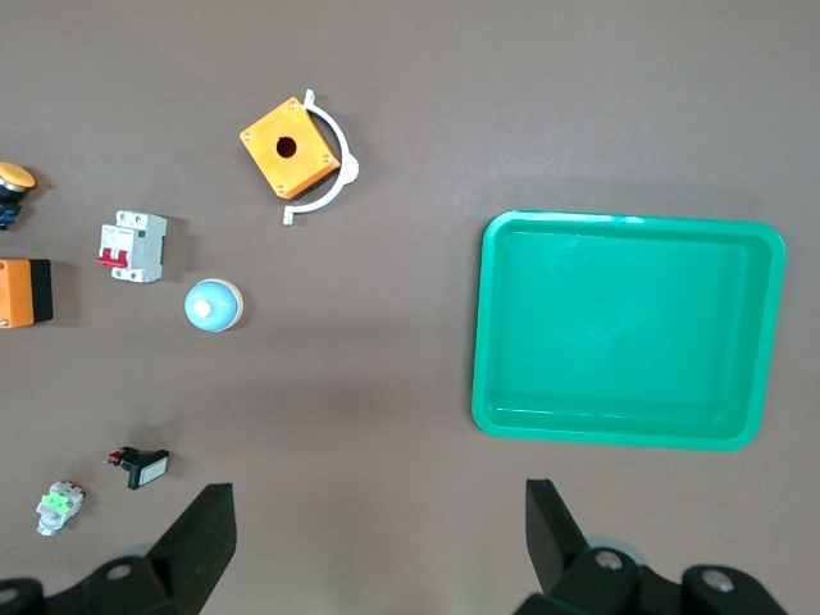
Q1. How broad is the green tray, in m? Leave out the unit.
A1. 0.324

Q2. what is distance of the green tray to the camera
Measure in m. Leave out the unit.
A2. 0.577

